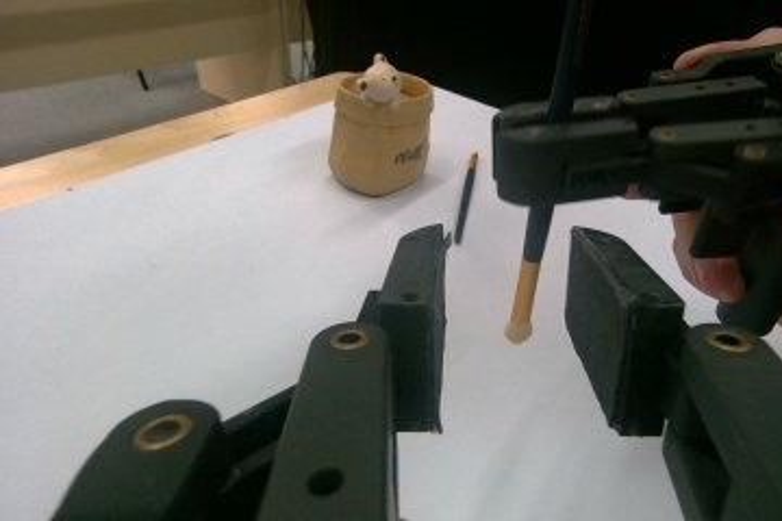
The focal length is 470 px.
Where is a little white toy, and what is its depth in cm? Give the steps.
Position in the image: (379, 83)
Opposite edges: (366, 73), (399, 97)
Apparent span = sqrt((399 - 366)^2 + (97 - 73)^2) = 41 px
True span: about 2.7 cm
Depth = focal length * true span / apparent span = 470 * 2.7 / 41 = 31.0 cm
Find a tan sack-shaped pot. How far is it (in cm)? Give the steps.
Position in the image: (379, 146)
Opposite edges: (333, 128), (426, 137)
Apparent span = sqrt((426 - 333)^2 + (137 - 128)^2) = 93 px
True span: about 7.2 cm
Depth = focal length * true span / apparent span = 470 * 7.2 / 93 = 36.4 cm
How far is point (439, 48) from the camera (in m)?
1.155
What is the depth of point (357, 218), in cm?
35.4
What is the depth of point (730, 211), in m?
0.134
